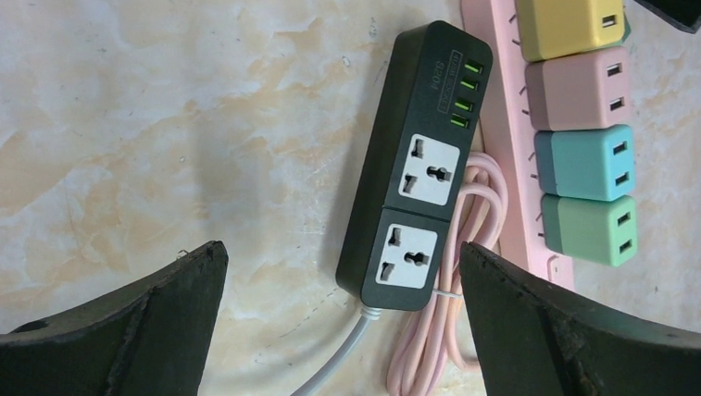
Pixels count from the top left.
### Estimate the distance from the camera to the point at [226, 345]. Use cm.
approximately 21.6 centimetres

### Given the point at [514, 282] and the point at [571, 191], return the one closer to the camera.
the point at [514, 282]

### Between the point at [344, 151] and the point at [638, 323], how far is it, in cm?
approximately 17.2 centimetres

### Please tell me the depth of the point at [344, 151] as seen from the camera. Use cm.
approximately 23.1 centimetres

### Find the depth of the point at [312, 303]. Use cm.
approximately 23.6 centimetres

